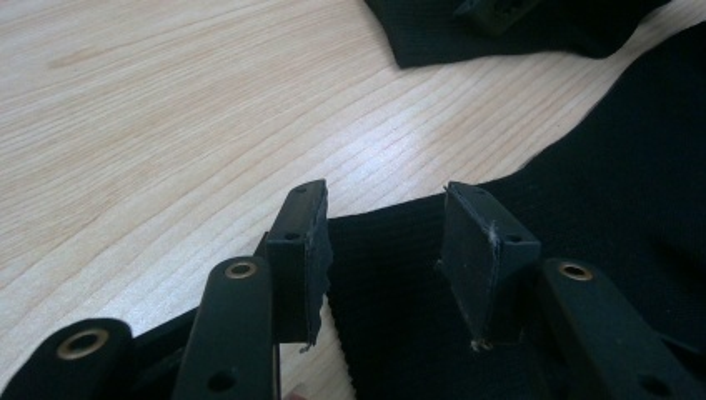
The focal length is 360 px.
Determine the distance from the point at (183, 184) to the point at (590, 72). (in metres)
0.205
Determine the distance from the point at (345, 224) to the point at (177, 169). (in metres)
0.074
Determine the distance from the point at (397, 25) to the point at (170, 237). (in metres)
0.151
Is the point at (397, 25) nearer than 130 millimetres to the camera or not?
no
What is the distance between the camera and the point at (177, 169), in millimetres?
143
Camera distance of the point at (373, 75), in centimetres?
17.7
